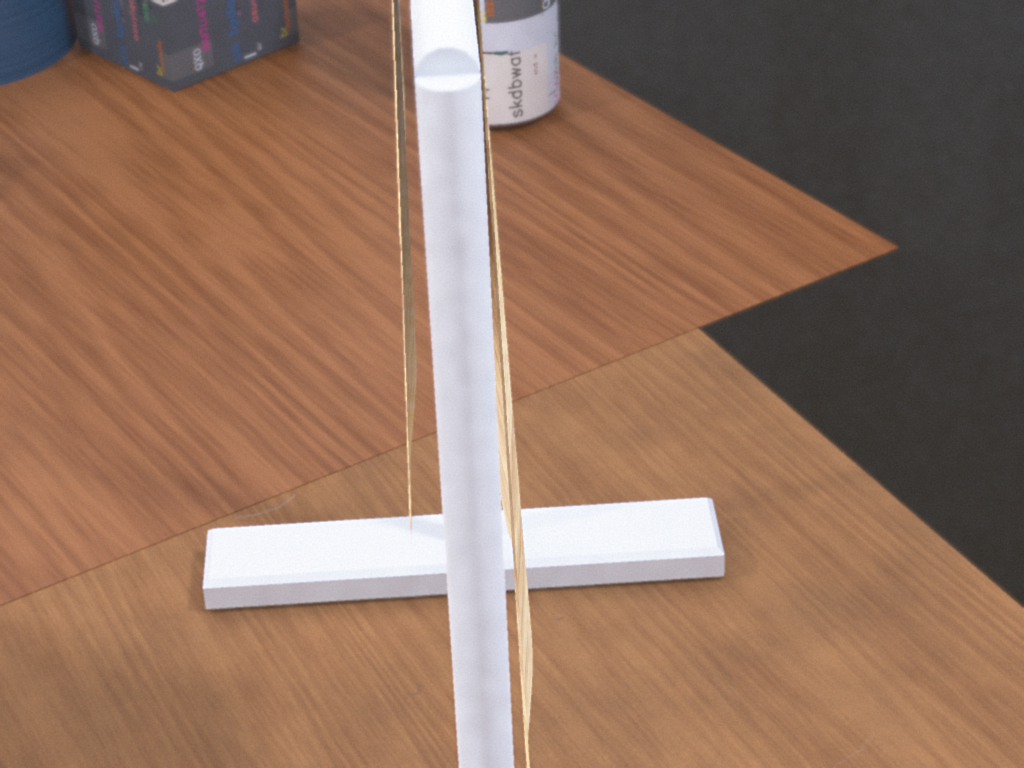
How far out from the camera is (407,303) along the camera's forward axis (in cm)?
43.3

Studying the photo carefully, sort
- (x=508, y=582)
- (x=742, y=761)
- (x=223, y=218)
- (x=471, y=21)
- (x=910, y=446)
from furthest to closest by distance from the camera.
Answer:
(x=910, y=446) → (x=223, y=218) → (x=508, y=582) → (x=742, y=761) → (x=471, y=21)

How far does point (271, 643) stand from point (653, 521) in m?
0.12

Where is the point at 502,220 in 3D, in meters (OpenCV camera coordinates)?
(-0.004, -0.064, 0.940)

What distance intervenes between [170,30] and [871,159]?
496 millimetres

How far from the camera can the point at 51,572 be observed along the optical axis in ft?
2.48

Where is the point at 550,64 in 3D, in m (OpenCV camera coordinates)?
(0.016, -0.134, 1.001)

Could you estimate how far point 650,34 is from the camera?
1584 mm

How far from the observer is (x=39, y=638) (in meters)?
0.73

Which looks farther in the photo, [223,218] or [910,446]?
[910,446]

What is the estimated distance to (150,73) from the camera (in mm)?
1058

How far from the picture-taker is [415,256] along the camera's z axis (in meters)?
0.92

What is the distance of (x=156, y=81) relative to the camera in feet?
3.47

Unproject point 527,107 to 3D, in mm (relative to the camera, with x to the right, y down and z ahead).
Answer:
(7, -116, 1000)

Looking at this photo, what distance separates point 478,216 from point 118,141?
2.455ft

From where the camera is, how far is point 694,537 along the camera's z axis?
738mm

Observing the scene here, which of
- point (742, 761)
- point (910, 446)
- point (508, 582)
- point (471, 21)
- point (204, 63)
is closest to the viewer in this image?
point (471, 21)

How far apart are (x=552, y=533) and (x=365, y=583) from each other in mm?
60

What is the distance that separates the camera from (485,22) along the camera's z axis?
976mm

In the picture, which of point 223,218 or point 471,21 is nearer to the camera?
point 471,21

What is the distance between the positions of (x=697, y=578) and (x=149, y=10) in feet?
1.41

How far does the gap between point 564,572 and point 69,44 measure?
470mm

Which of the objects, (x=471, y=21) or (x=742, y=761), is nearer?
(x=471, y=21)
